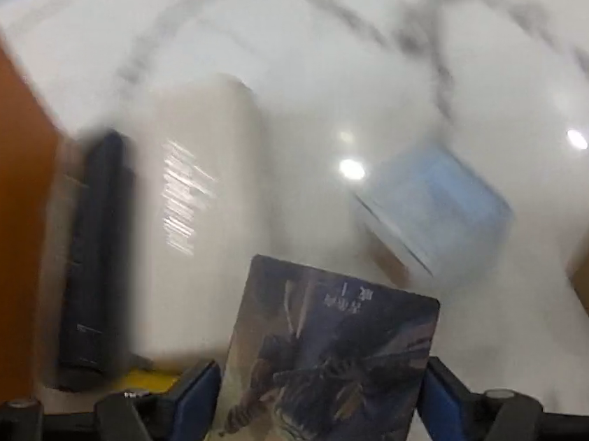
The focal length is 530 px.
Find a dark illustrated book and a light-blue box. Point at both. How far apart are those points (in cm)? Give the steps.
Dark illustrated book: at (322, 404), depth ≈ 12.3 cm
Light-blue box: at (434, 208), depth ≈ 19.8 cm
Gap in the image plane ≈ 6.8 cm
Depth gap = 19.8 - 12.3 = 7.5 cm
Straight-line distance = √(gap in the image plane² + depth gap²) = √(6.8² + 7.5²) = 10.1 cm
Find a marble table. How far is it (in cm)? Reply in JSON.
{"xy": [469, 5], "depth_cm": 32.5}
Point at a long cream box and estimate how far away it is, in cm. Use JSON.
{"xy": [206, 187], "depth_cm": 23.6}
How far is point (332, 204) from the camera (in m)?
0.254
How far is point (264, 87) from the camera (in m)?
0.303
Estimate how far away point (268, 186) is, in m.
0.260
